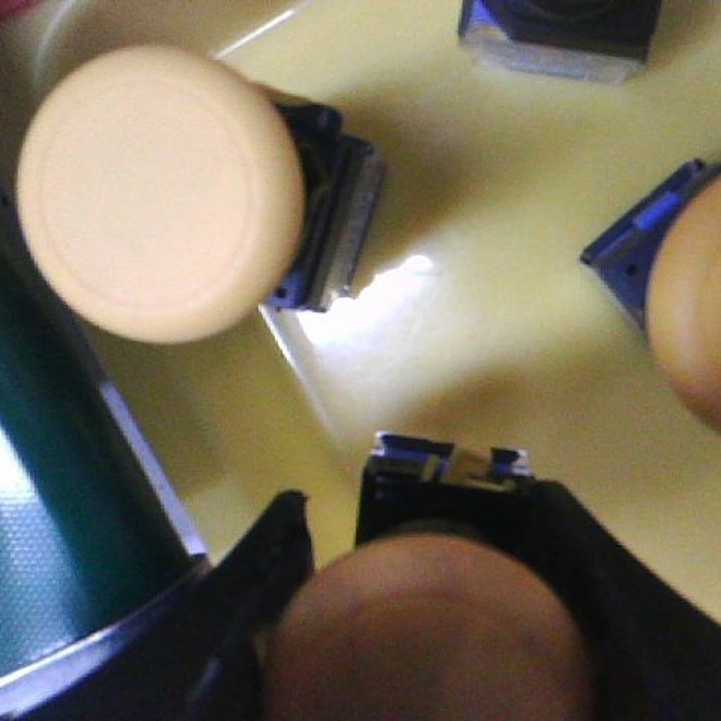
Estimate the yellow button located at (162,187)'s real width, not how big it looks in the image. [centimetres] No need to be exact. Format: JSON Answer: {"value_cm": 4}
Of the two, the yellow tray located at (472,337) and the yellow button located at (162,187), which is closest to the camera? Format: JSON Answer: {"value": "yellow button"}
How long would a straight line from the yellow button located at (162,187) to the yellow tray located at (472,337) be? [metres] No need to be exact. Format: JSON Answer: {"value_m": 0.09}
